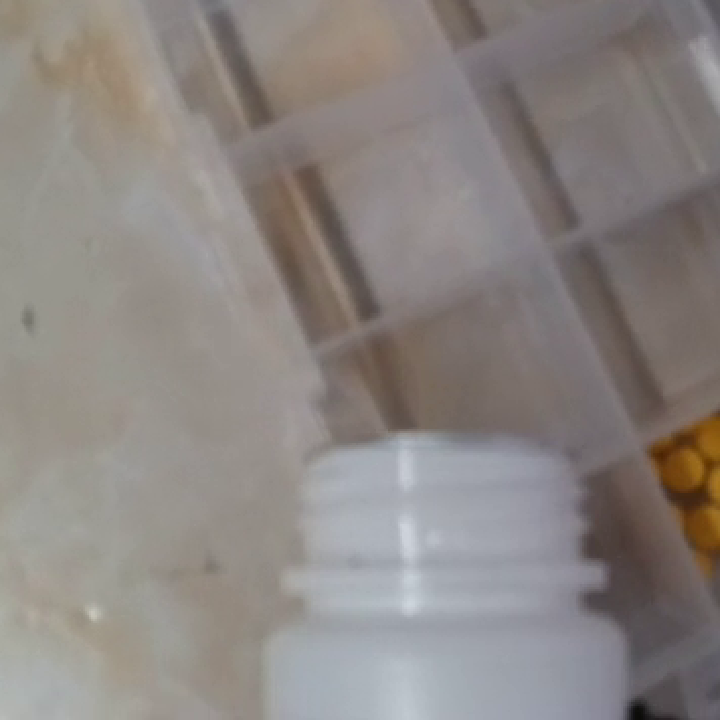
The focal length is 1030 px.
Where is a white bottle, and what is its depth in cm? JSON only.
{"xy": [443, 579], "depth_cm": 8.1}
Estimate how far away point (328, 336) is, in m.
0.132
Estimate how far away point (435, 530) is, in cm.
8.2
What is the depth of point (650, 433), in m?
0.131
